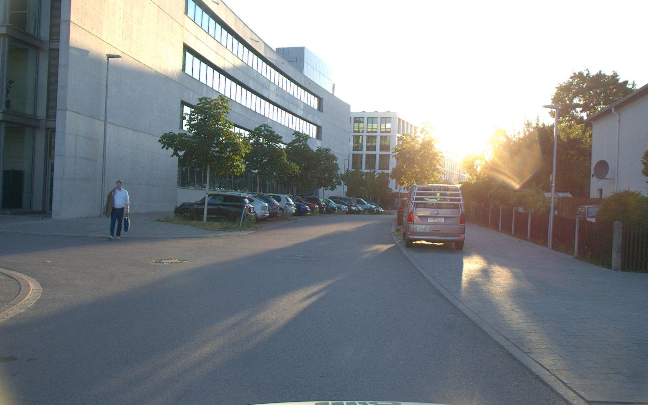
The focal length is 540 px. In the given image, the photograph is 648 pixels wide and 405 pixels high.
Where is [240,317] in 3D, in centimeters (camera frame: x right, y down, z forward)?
(-115, 145, 702)

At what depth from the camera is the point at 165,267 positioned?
11.7 metres

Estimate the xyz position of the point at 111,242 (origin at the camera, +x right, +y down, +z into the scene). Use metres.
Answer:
(-6.56, 1.26, 16.40)

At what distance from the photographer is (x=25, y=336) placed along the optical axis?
19.4 ft

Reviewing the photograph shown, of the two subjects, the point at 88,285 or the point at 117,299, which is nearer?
the point at 117,299

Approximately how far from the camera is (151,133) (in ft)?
100.0

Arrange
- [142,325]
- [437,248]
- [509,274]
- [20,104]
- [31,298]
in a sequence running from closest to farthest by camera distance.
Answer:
[142,325], [31,298], [509,274], [437,248], [20,104]

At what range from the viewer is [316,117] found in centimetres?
6858

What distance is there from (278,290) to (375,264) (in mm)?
4374

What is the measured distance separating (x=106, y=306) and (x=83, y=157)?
18.2m

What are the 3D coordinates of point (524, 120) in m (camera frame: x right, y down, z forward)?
(12.65, -4.82, 35.32)

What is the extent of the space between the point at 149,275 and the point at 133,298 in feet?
8.22

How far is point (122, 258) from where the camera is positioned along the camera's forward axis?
1309 cm

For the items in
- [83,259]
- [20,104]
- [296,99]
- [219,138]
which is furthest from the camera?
[296,99]

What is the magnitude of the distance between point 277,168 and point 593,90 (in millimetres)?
34949

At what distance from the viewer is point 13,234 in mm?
17371

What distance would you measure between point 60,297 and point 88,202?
1743 centimetres

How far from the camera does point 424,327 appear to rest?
21.9ft

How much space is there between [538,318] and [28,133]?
24.9m

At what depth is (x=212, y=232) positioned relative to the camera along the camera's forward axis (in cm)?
2148

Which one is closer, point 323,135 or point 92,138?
point 92,138

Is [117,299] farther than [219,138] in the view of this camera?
No

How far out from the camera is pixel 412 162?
74.5 feet
